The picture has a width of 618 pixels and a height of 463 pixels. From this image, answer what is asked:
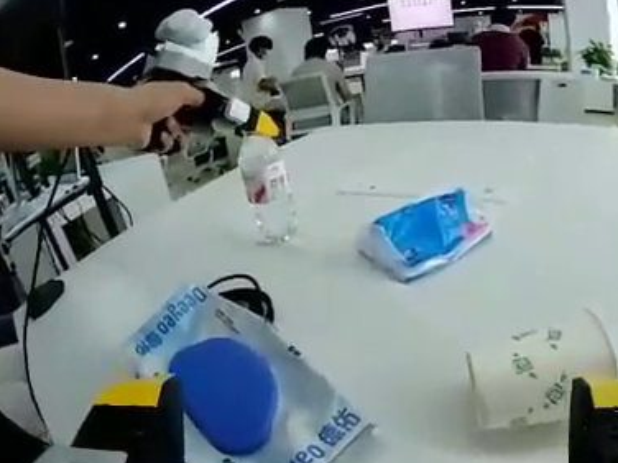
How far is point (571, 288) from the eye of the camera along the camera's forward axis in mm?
265

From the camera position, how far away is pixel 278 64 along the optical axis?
17.840 ft

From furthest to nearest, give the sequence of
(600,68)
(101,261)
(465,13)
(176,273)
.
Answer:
1. (465,13)
2. (600,68)
3. (101,261)
4. (176,273)

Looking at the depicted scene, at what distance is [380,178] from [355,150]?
0.902 feet

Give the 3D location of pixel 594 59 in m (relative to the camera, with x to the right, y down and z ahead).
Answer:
(2.623, -1.676, 2.167)

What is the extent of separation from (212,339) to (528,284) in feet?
1.00

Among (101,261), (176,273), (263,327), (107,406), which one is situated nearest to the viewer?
(107,406)

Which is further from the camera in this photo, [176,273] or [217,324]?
[176,273]

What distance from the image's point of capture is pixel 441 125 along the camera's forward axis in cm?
100.2

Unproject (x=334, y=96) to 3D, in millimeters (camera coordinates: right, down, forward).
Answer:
(174, -1043, 2538)

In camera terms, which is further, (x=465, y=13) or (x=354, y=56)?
(x=465, y=13)

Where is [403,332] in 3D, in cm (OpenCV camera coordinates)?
(8.1, 9.0, 28.9)

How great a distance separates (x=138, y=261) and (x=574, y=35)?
18.049 ft

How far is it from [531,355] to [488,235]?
0.26 metres

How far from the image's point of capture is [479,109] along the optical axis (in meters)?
1.04

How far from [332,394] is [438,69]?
118.6 centimetres

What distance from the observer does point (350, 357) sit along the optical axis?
0.921 feet

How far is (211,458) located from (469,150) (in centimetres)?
74.7

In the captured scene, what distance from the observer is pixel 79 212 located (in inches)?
73.34

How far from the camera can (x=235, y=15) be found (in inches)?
208.29

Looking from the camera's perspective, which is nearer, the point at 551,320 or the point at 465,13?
the point at 551,320

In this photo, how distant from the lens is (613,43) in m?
2.92

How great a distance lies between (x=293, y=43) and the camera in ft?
18.05
